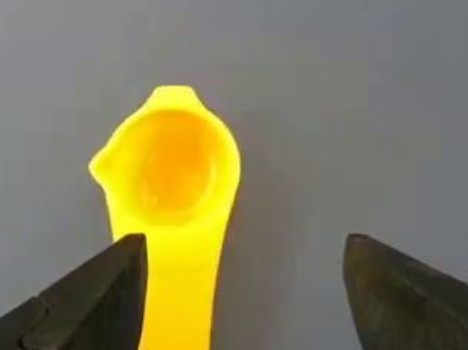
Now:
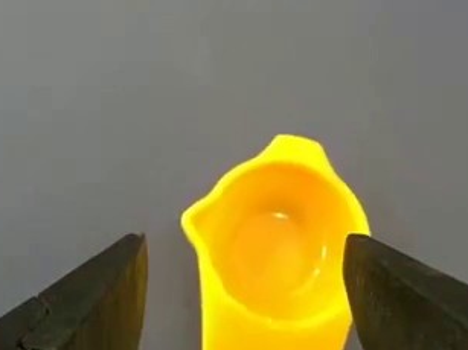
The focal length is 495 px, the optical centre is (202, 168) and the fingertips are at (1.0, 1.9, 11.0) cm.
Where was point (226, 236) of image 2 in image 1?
[131, 173]
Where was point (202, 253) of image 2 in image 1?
[109, 192]
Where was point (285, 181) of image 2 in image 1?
[170, 122]
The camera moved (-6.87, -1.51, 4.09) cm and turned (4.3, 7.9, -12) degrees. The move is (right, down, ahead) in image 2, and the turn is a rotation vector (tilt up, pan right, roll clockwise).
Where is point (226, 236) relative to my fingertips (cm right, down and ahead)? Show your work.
In image 1: (131, 173)
Lens distortion: small
Corrected for the turn = (131, 173) rotated by (-4.3, -7.9, 12) degrees = (56, 188)
Parallax in x = 56 - 226 = -170 px
Pixels from centre = 56 - 202 = -146 px
Depth = (focal length × move right - pixels from centre × move ahead) / parallax = (495 × (-6.87) - (-146) × 4.09) / (-170) = (-3400.65 - (-597.14)) / (-170) = -2803.51 / (-170) = 16.5 cm
Right of the camera = (x - centre x) × depth / focal length = (226 - 202) × 16.5 / 495 = 0.8 cm
Down from the camera = (y - centre y) × depth / focal length = (236 - 168) × 16.5 / 495 = 2.3 cm
From the fingertips = (right, down, depth) - fingertips = (0.8, 2.3, 16.5) - (1.0, 1.9, 11.0) = (-0.2, 0.4, 5.5) cm
Would the fingertips close on that exact spot? no
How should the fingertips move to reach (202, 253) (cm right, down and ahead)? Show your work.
In image 1: (109, 192)
Lens distortion: small
Corrected for the turn = (109, 192) rotated by (-4.3, -7.9, 12) degrees = (29, 203)
Parallax in x = 29 - 202 = -173 px
Pixels from centre = 29 - 202 = -173 px
Depth = (focal length × move right - pixels from centre × move ahead) / parallax = (495 × (-6.87) - (-173) × 4.09) / (-173) = (-3400.65 - (-707.57)) / (-173) = -2693.08 / (-173) = 15.6 cm
Right of the camera = (x - centre x) × depth / focal length = (202 - 202) × 15.6 / 495 = 0.0 cm
Down from the camera = (y - centre y) × depth / focal length = (253 - 168) × 15.6 / 495 = 2.7 cm
From the fingertips = (right, down, depth) - fingertips = (0.0, 2.7, 15.6) - (1.0, 1.9, 11.0) = (-1.0, 0.8, 4.6) cm
Would the fingertips close on that exact spot? no
